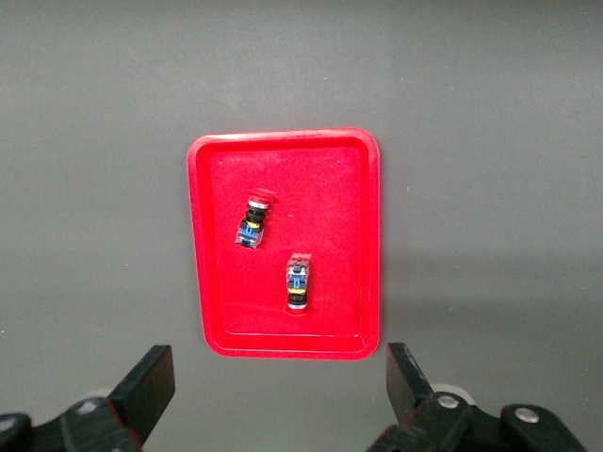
**distance point (x=566, y=208) and point (x=329, y=408)
a) 455 millimetres b) 661 millimetres c) 961 millimetres d) 1396 millimetres**
a)

**Depth estimate for point (x=27, y=58), please.
a) 254 millimetres b) 532 millimetres c) 121 millimetres**
b)

**Can you tell if point (x=232, y=258) is more than 1000 millimetres away from the camera?
a) No b) Yes**
a)

**What depth would a depth sensor at the camera report for point (x=329, y=408)?
a) 585 millimetres b) 406 millimetres**
a)

